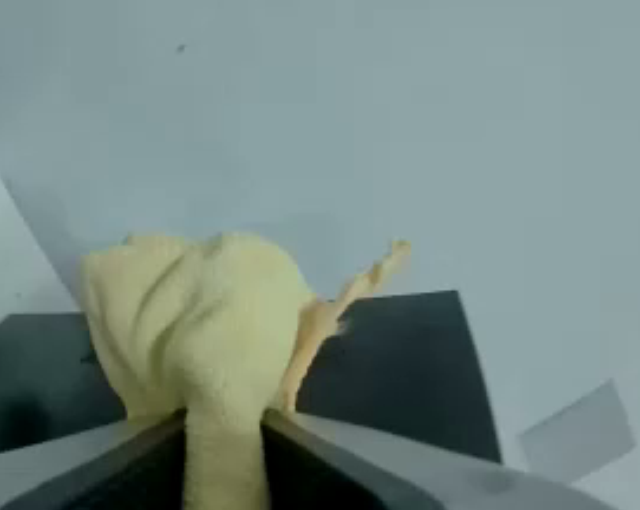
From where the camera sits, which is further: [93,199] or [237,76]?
[93,199]

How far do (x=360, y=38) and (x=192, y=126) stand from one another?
0.220 m

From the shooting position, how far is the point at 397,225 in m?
0.476

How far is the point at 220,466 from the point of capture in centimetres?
9.3

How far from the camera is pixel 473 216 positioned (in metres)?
0.470

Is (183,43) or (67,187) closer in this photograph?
(183,43)

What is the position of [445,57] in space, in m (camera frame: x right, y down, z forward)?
(0.144, -0.209, 0.363)

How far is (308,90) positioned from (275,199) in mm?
142

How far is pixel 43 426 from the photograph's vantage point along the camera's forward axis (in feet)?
0.571

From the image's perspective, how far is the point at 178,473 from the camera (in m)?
0.090

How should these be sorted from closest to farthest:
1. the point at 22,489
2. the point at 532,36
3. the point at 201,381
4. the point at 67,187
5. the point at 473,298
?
the point at 22,489
the point at 201,381
the point at 532,36
the point at 67,187
the point at 473,298

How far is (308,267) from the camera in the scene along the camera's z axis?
512 millimetres

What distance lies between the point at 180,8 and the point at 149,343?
388 mm

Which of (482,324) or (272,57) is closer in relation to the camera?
(272,57)

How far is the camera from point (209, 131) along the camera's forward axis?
40.7cm

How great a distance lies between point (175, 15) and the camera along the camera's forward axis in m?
0.330

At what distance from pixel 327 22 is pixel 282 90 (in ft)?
0.293

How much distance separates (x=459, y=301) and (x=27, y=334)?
0.383 metres

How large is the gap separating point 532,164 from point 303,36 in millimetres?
312

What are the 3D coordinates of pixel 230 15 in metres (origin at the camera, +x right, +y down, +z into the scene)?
(-0.086, -0.263, 0.335)

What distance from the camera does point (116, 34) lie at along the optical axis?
0.335 m

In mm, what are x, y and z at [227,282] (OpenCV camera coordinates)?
(-29, 9, 113)

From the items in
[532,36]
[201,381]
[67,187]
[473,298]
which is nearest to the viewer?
[201,381]
